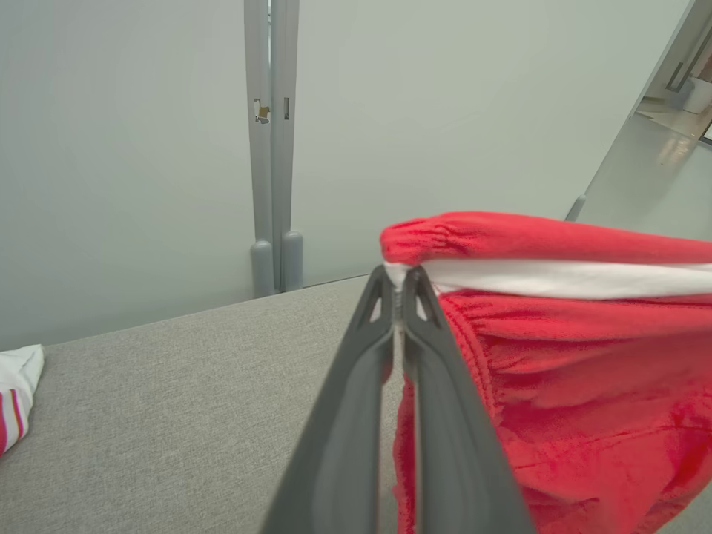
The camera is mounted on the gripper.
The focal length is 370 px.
| the point at (663, 196) depth value | 87.1 in |
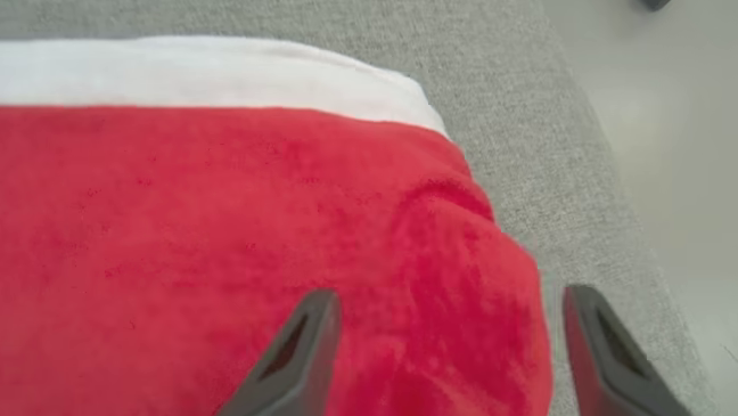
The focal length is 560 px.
| the point at (470, 106) depth value | 7.0 in |
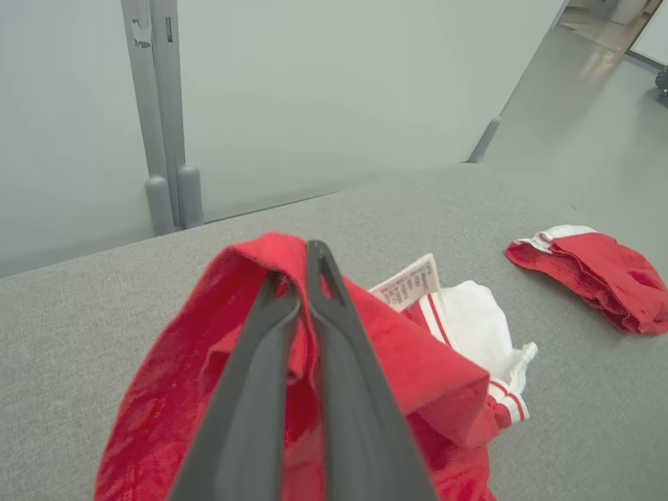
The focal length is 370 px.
| the point at (524, 436) depth value | 12.9 in |
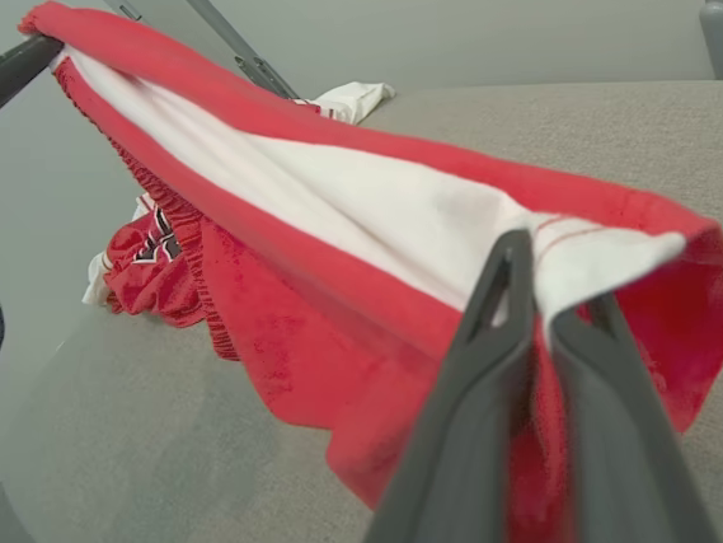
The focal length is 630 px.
| the point at (685, 32) depth value | 26.9 in |
